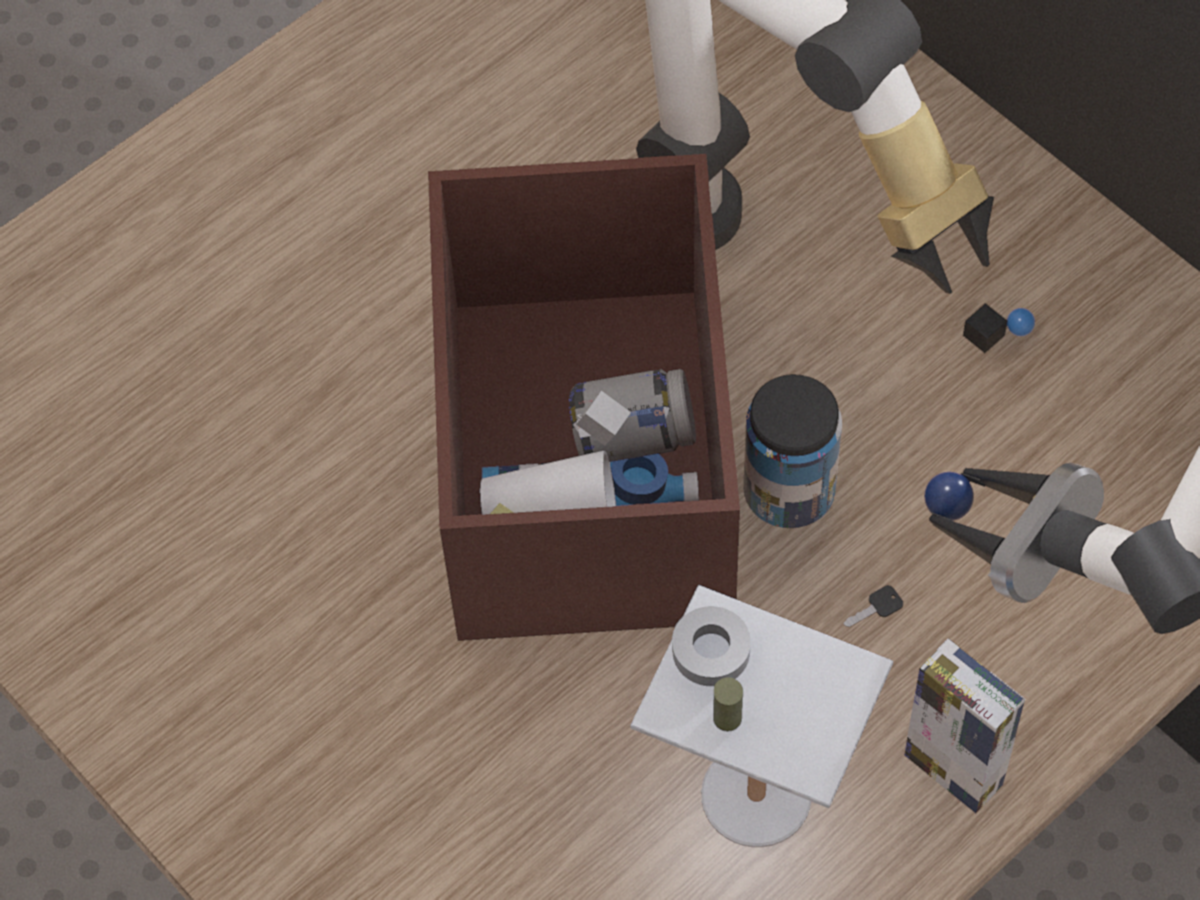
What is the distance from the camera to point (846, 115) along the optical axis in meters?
2.83

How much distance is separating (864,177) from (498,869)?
2.728 feet

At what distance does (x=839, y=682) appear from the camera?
7.424 ft

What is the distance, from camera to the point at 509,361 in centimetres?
268.7

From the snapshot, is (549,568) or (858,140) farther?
(858,140)

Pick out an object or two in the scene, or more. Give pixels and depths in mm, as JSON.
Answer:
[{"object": "jar", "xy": [648, 416], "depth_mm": 2471}, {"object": "block", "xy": [985, 328], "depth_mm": 2660}]

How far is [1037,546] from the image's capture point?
7.315 ft

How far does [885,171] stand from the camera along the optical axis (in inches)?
95.21

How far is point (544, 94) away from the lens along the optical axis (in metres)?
2.85

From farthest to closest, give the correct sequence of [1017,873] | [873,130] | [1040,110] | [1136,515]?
[1017,873], [1040,110], [1136,515], [873,130]

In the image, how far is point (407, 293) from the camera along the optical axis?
2734 millimetres

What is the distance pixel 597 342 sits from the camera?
2.69 meters

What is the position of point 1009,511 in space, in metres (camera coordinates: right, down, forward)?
(0.390, 0.059, 2.591)

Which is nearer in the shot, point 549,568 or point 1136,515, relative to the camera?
point 549,568

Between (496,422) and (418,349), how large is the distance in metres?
0.12

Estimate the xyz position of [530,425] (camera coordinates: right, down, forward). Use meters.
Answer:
(-0.068, -0.024, 2.649)

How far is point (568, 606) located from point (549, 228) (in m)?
0.38

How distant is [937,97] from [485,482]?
27.85 inches
